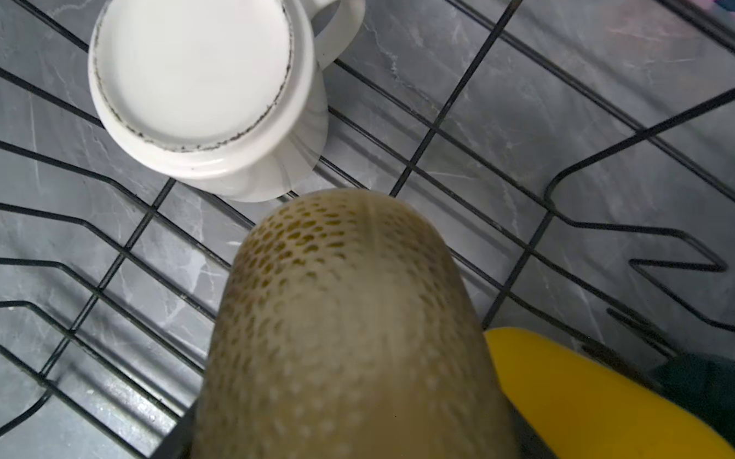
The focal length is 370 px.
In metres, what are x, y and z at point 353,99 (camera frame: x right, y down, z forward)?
(-0.009, -0.077, 0.228)

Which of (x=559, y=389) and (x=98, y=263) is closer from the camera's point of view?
(x=559, y=389)

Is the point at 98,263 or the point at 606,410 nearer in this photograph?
the point at 606,410

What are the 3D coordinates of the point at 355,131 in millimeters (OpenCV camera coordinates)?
(-8, -58, 227)

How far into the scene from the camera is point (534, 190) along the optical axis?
0.238 metres

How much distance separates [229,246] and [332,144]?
0.282 feet

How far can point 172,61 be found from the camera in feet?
0.384

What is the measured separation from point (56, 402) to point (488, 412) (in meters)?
0.255

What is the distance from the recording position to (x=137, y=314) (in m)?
0.213

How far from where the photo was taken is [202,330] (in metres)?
0.217

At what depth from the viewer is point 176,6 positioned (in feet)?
0.383

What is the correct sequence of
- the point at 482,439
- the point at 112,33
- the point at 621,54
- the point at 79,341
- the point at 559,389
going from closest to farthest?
the point at 482,439
the point at 112,33
the point at 559,389
the point at 79,341
the point at 621,54

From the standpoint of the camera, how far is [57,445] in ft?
0.688

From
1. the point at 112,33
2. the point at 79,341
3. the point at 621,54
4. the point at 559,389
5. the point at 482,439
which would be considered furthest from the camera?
the point at 621,54

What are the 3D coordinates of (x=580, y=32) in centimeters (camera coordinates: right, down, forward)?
(13.8, -12.2, 24.5)

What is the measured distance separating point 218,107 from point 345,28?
84 mm

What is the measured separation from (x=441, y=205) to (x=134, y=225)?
18.8 cm

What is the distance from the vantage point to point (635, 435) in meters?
0.114

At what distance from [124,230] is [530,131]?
0.259 meters

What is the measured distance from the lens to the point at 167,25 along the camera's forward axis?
0.117m

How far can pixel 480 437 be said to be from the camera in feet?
0.227

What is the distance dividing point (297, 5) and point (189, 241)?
0.482 ft

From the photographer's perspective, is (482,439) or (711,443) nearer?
(482,439)
